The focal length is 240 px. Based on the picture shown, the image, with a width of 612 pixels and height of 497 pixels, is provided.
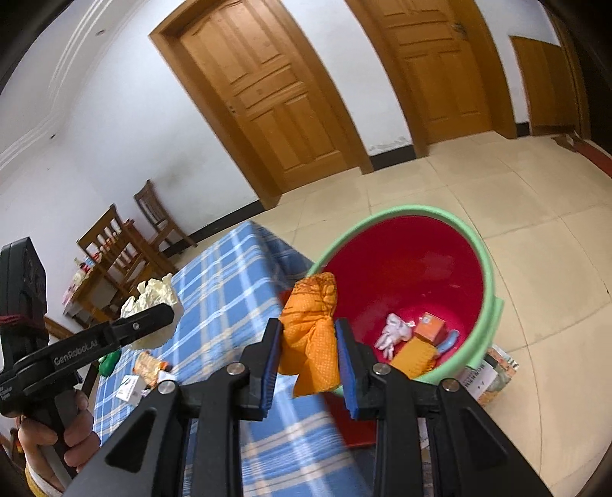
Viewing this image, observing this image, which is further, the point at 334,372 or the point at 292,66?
the point at 292,66

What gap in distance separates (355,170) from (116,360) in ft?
6.333

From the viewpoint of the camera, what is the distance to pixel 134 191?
6.586 feet

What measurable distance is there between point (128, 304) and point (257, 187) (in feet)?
6.229

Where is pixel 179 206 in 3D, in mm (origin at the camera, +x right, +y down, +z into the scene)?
(-1319, -614, 2126)

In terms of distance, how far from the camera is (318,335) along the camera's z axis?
4.39 inches

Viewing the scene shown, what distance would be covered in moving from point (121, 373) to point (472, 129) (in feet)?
8.099

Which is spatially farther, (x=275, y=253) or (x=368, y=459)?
(x=275, y=253)

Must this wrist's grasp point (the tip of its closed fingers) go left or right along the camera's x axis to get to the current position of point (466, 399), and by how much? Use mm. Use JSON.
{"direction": "right", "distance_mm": 51}

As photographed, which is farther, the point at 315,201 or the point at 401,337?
the point at 315,201

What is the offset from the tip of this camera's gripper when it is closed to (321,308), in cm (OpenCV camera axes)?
(0.6, -1.4, -0.7)

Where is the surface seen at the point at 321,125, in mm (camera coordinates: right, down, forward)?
(115, -1112, 1630)

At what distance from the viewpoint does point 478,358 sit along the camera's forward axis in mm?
156

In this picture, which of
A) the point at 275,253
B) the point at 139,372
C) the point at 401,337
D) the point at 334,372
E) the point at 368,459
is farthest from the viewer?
the point at 275,253

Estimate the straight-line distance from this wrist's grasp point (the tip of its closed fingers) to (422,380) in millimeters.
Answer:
114

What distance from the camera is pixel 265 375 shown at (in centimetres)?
7.6

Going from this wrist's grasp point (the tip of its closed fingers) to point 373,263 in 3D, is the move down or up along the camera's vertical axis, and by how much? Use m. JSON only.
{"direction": "up", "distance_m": 0.039}

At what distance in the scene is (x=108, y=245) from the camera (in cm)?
116.0

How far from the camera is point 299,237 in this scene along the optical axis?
57.73 inches

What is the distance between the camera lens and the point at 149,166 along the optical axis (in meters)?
1.797

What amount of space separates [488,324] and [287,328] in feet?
0.591

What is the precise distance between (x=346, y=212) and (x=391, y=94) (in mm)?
916

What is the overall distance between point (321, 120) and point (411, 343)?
176.7cm

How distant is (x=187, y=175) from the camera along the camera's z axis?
6.112ft

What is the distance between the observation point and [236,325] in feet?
0.904

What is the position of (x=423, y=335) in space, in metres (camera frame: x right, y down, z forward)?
(0.205, 0.123, 0.366)

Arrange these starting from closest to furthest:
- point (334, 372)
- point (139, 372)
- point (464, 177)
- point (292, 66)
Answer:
1. point (334, 372)
2. point (139, 372)
3. point (464, 177)
4. point (292, 66)
